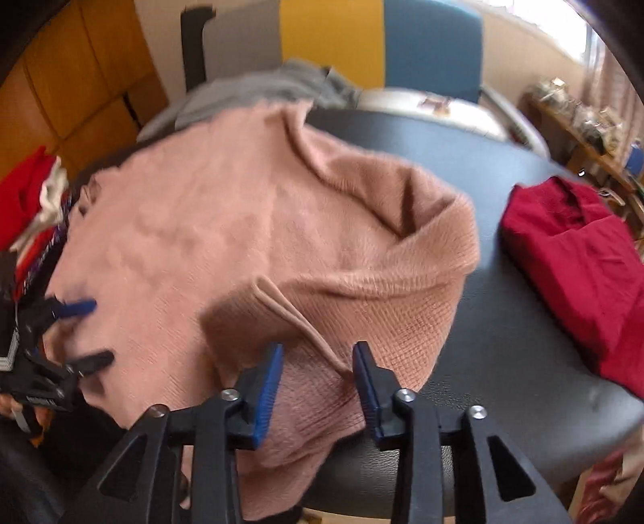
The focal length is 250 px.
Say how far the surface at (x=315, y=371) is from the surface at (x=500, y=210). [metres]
approximately 0.275 m
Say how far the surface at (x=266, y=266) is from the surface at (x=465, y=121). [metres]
approximately 0.703 m
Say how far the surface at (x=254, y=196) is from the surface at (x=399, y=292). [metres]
approximately 0.167 m
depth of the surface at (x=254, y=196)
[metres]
approximately 0.222 m
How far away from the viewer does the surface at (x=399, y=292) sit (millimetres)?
approximately 121 mm
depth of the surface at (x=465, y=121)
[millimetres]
approximately 499 mm
